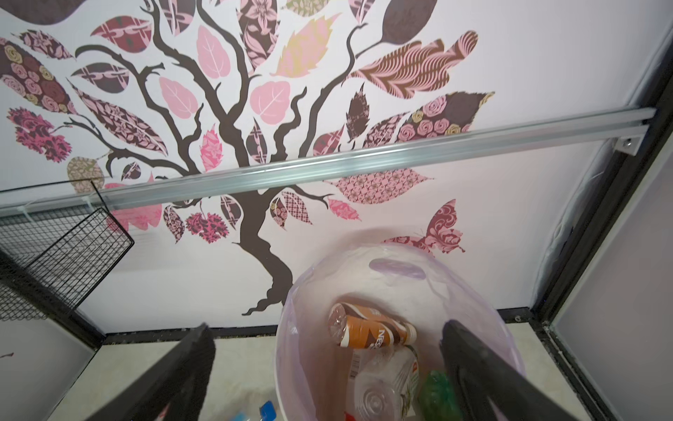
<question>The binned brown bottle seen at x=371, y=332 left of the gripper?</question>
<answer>No.</answer>
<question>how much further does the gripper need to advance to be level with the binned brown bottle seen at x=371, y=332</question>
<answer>About 17.3 cm.</answer>
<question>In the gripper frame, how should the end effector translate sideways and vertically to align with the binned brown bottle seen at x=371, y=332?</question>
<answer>Right: 6.4 cm, then down: 23.3 cm.</answer>
